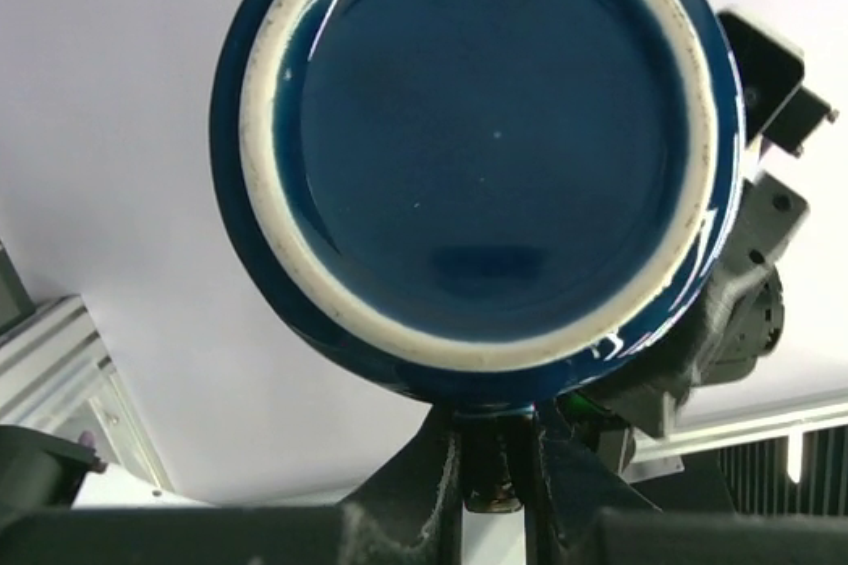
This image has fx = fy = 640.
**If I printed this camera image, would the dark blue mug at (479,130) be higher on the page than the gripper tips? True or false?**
true

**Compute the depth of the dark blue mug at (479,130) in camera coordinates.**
11.0 centimeters

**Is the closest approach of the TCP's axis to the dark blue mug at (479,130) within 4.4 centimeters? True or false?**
false

